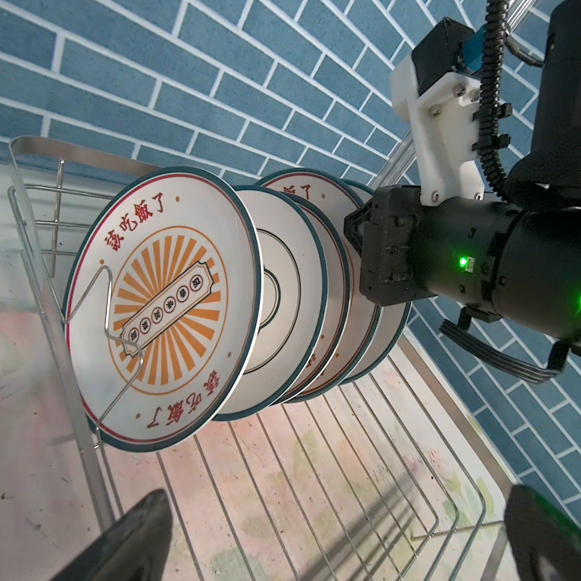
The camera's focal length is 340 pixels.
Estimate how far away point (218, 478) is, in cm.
28.5
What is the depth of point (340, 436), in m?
0.392
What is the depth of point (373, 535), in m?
0.339
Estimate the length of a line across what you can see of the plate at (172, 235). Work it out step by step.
Real size: about 18.2 cm
Edge pixels: (159, 170), (169, 446)
Size in pixels = sqrt((169 - 159)^2 + (446 - 170)^2) = 276 px
